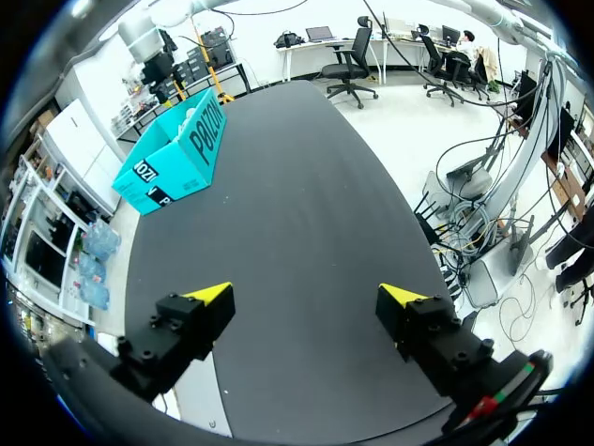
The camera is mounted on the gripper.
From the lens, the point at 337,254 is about 12.2 in away.
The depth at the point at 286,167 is 17.4 in.
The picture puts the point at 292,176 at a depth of 16.6 in.
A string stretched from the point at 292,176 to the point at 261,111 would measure 16.1 in.
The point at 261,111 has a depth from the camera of 25.5 in.
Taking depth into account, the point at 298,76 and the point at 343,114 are 60.5 in apart.
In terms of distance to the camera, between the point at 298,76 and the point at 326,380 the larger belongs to the point at 298,76.
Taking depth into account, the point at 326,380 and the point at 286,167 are 16.6 in apart.
